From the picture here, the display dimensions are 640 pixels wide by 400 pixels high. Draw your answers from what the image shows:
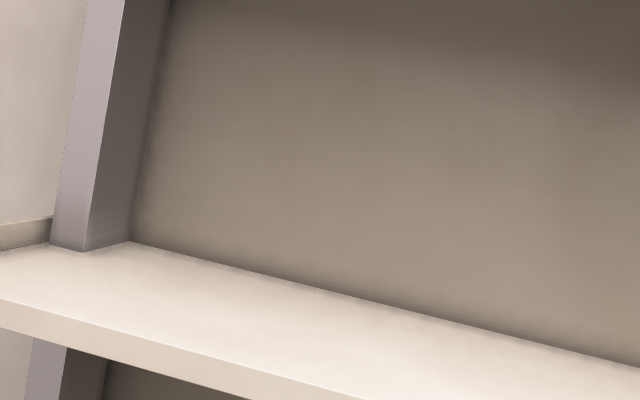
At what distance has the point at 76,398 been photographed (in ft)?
3.12

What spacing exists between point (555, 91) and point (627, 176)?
16.8 centimetres

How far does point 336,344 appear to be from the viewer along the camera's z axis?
2.295ft

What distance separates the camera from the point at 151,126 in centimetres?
98.9

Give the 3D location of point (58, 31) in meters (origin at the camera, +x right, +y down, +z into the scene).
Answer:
(-0.577, -0.372, 1.249)

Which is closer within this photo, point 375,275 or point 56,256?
point 56,256

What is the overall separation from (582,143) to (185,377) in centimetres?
66.7

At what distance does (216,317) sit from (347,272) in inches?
11.64

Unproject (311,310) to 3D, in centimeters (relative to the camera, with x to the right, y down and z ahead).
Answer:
(-1.2, 16.0, 81.9)

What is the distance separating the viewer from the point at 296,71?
36.95 inches

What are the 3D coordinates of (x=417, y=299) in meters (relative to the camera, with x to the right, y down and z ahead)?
(0.160, 0.163, 0.926)

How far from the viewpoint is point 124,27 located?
850 millimetres

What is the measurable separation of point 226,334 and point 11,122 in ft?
3.03

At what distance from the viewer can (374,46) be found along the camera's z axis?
35.97 inches

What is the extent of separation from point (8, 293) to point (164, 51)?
500 mm

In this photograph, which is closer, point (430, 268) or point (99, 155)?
point (99, 155)

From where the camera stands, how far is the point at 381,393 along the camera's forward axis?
0.58 meters

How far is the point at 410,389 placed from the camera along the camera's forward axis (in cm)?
60.8

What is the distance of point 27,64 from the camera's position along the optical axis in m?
1.27

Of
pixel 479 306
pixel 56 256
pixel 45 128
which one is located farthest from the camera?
pixel 45 128

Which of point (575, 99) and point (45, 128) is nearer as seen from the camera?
point (575, 99)

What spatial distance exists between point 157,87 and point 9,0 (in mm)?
558

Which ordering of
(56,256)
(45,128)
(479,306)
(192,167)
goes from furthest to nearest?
(45,128) > (192,167) > (479,306) > (56,256)
